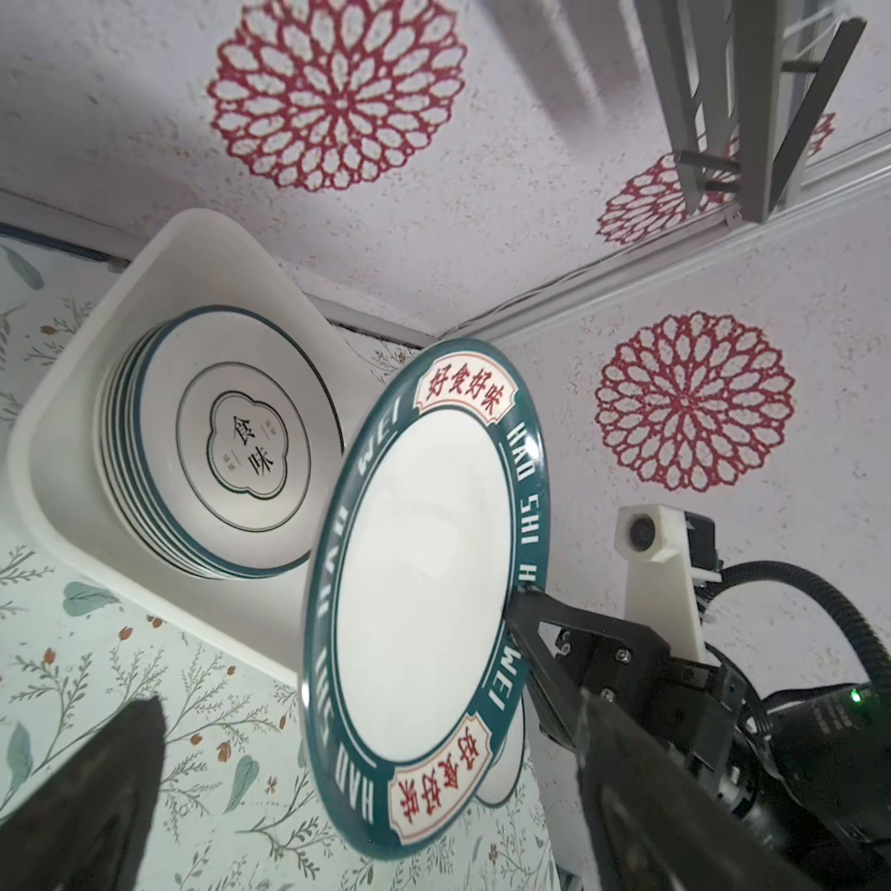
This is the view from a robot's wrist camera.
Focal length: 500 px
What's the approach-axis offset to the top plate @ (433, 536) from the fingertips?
Approx. 0.097 m.
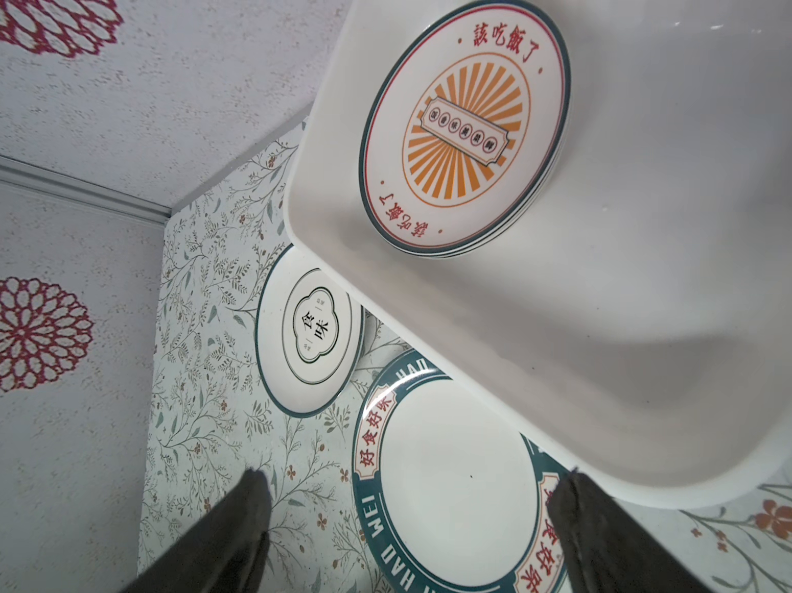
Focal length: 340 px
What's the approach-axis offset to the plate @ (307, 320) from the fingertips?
Approx. 0.272 m.
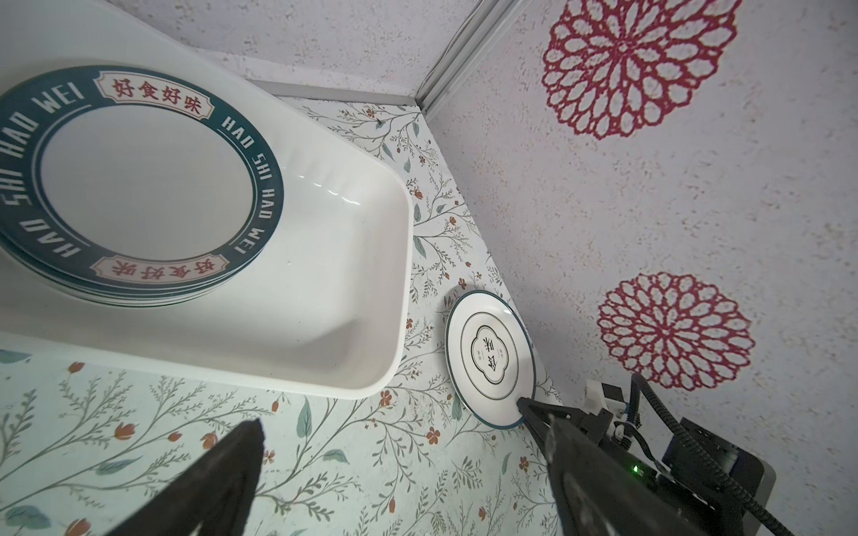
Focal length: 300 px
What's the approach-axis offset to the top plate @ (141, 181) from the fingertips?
Approx. 0.172 m.
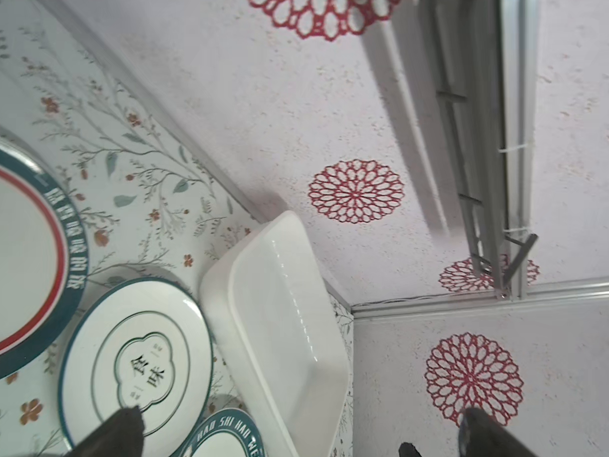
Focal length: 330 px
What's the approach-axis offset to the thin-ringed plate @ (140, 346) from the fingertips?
Approx. 0.203 m.
